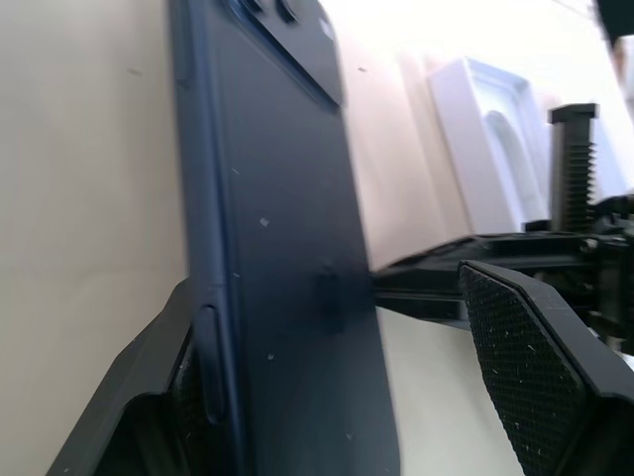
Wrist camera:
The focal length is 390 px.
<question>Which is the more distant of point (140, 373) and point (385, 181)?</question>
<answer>point (385, 181)</answer>
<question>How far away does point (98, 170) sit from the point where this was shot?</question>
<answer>9.0 cm</answer>
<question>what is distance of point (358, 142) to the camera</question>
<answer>15.8 cm</answer>
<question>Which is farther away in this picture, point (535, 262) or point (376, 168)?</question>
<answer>point (376, 168)</answer>
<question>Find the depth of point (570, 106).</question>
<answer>14.6 cm</answer>
